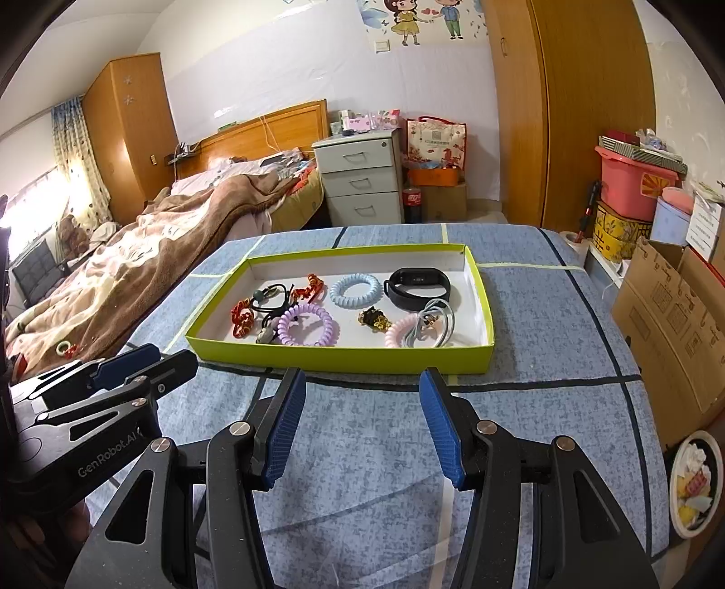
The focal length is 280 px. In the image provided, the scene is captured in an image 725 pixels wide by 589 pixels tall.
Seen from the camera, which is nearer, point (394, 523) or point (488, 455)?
point (488, 455)

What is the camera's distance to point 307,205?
49.17 inches

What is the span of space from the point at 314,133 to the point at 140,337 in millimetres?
1625

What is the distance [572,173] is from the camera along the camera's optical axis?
27.37 inches

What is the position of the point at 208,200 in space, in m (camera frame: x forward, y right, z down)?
(1.041, -0.673, -0.458)

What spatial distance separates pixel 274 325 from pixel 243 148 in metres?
1.944

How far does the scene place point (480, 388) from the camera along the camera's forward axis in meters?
0.185

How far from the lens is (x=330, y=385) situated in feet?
0.693

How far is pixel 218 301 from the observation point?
0.290 metres

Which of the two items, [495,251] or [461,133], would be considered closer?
[495,251]

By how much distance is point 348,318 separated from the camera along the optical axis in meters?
0.268

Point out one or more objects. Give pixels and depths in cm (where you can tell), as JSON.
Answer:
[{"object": "light-blue coil band", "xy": [355, 290]}, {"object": "lime-green tray", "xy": [344, 359], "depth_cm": 20.4}, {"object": "purple coil band", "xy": [308, 324]}, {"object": "black wristband", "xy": [418, 282], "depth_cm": 28.5}, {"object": "bowl", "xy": [696, 482]}]

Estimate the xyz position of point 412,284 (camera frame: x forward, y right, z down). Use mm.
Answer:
(287, 54, -21)

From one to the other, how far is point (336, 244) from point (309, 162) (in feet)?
4.341

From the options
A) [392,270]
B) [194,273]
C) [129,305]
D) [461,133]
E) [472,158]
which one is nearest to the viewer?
[392,270]

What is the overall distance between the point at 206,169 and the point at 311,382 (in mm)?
2276

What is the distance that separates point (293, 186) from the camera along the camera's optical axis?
48.04 inches

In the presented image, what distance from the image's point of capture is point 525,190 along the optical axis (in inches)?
39.04
